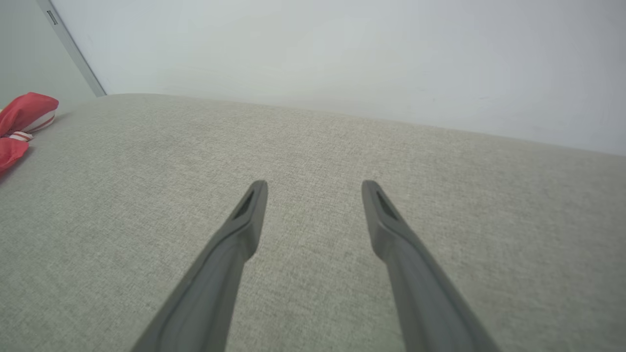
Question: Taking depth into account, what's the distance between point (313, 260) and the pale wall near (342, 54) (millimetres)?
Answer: 365

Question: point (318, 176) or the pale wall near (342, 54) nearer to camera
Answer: point (318, 176)

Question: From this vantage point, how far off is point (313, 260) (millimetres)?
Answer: 149

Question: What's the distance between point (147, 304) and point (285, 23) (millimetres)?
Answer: 439

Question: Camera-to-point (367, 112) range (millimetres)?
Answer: 449

